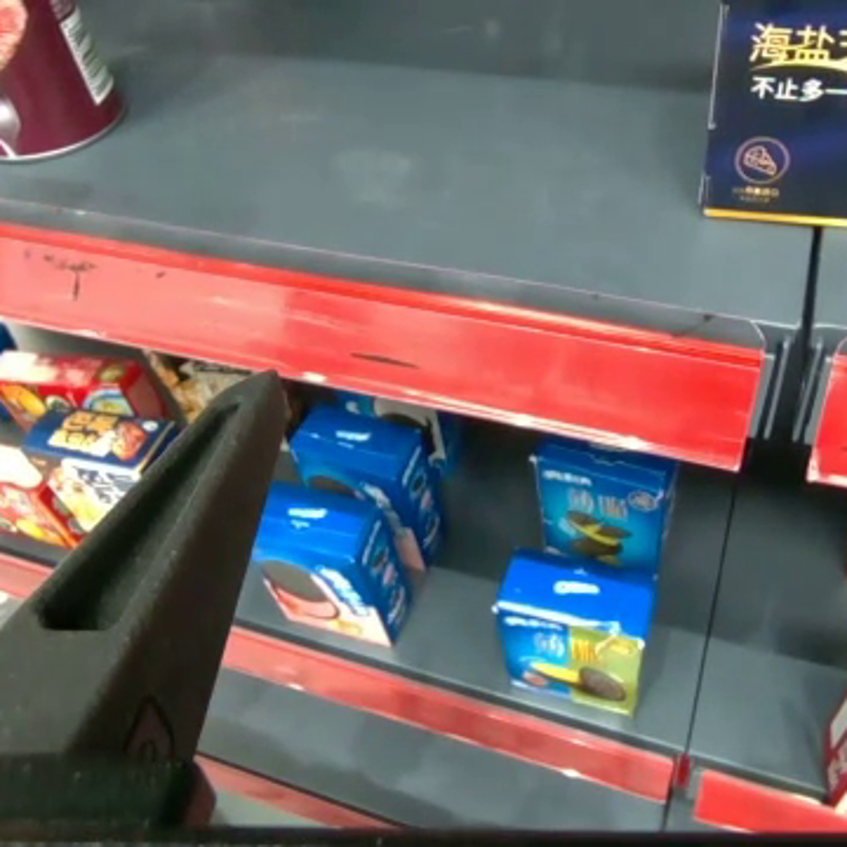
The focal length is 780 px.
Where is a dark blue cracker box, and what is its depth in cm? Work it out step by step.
Position in the image: (572, 610)
Edges: (495, 614), (643, 645)
Size in pixels = sqrt((643 - 495)^2 + (645 - 614)^2) = 151 px
Real size ≈ 9.5 cm
Distance from the camera = focal length * real size / size in pixels = 780 * 9.5 / 151 = 49.1 cm
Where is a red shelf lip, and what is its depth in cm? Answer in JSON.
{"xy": [521, 365], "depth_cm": 26.9}
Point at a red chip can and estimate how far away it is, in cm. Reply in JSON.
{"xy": [12, 67], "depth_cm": 30.6}
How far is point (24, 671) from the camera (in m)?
0.07
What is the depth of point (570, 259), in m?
0.27
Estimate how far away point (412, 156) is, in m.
0.32
